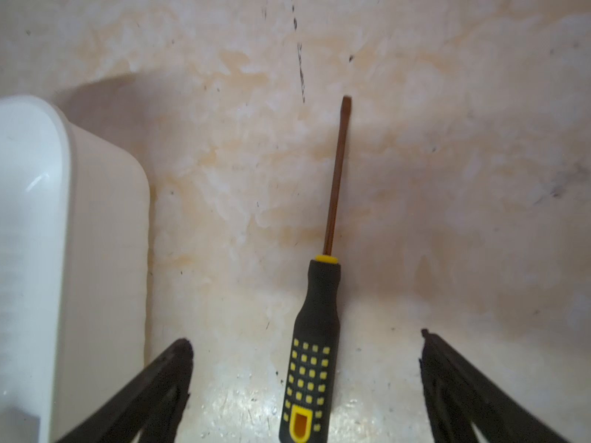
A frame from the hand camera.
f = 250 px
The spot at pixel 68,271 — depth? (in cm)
Roughly 13.0 centimetres.
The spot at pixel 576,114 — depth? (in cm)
Roughly 11.8 centimetres.
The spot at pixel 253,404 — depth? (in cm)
Roughly 15.9 centimetres.
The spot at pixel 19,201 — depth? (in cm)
Roughly 22.5 centimetres.
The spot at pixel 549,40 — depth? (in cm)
Roughly 12.3 centimetres.
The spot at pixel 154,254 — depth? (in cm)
Roughly 19.2 centimetres.
